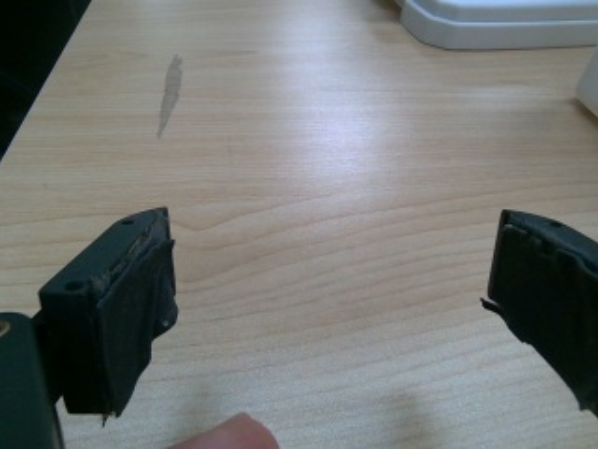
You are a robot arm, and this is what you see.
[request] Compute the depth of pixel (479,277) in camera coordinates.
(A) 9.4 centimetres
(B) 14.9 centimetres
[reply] (B)
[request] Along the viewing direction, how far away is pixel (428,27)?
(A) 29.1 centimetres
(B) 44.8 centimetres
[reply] (A)
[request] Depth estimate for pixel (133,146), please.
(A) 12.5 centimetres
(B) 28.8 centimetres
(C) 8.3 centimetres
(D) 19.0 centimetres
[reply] (D)
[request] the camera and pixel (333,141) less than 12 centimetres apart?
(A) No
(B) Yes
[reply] (A)
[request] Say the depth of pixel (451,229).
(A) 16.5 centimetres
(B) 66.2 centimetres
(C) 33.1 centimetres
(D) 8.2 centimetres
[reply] (A)
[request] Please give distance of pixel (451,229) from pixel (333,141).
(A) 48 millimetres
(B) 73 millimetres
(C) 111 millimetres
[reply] (B)
